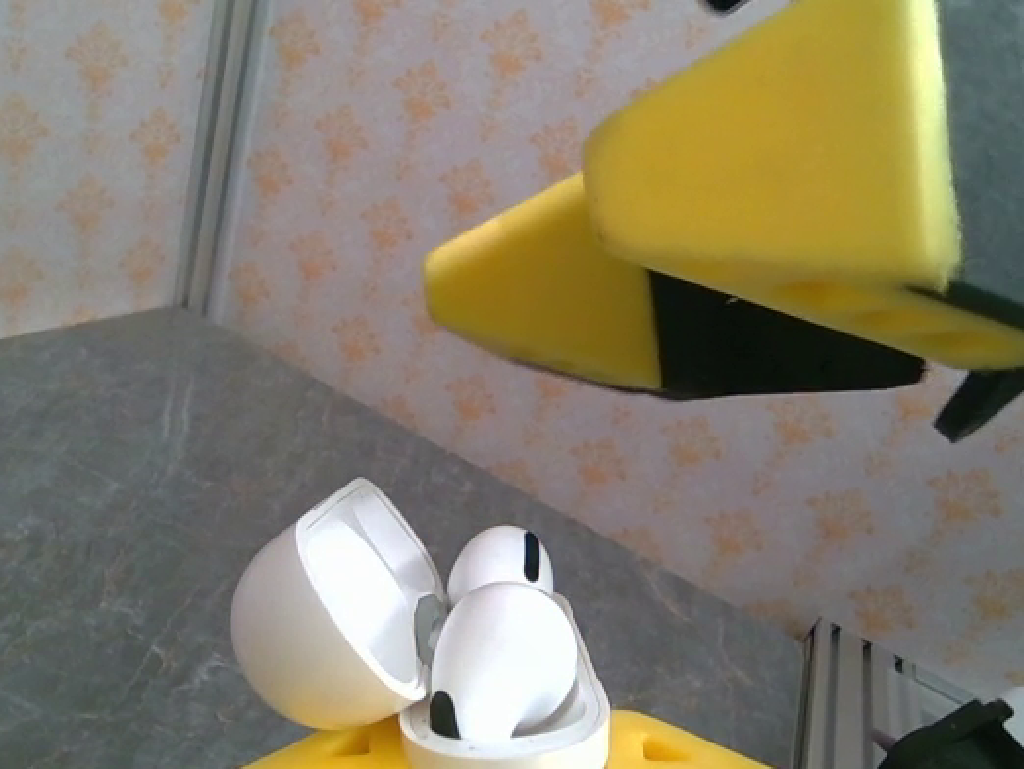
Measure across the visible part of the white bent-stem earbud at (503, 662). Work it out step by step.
Real size: about 1.4 cm
Endpoints: (434, 659), (575, 666)
Apparent size = sqrt((575 - 434)^2 + (666 - 659)^2) = 141 px
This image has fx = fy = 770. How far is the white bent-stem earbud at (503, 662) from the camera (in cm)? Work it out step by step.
Depth = focal length * real size / apparent size = 770 * 1.4 / 141 = 7.6 cm
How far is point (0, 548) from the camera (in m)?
0.453
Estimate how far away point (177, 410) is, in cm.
64.0
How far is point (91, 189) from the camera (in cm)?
69.0
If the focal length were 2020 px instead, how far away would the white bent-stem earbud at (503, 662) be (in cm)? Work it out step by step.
Depth = focal length * real size / apparent size = 2020 * 1.4 / 141 = 20.1 cm
